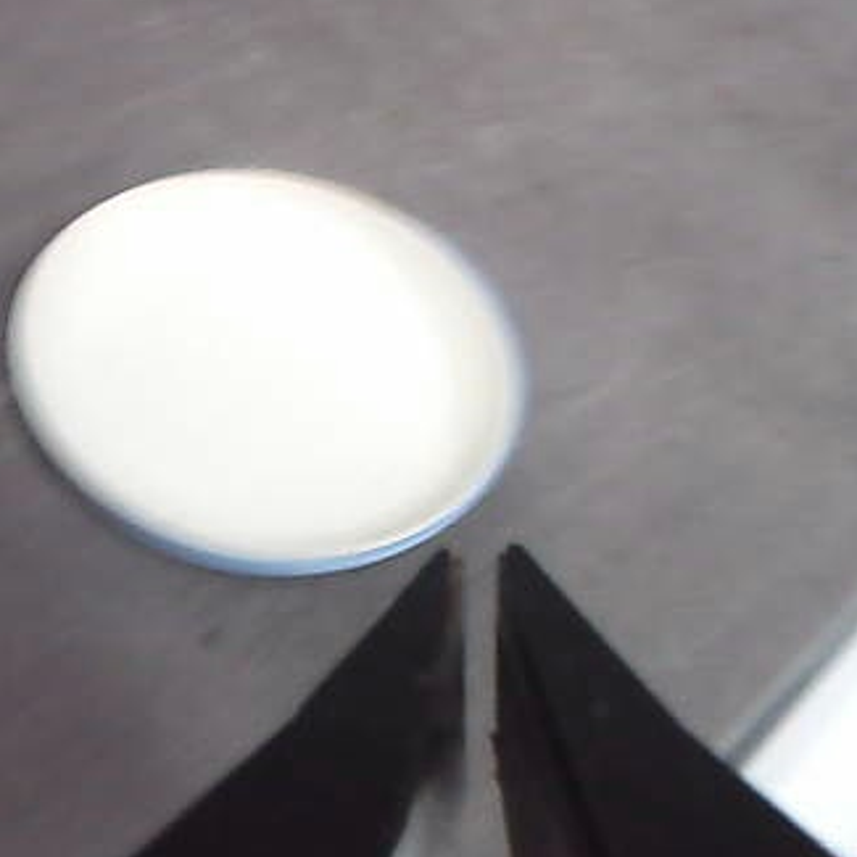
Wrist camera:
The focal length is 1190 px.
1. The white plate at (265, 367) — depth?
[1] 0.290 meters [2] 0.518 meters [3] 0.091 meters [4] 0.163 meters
[2] 0.518 meters
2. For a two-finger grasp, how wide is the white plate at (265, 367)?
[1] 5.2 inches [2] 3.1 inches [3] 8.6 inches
[3] 8.6 inches
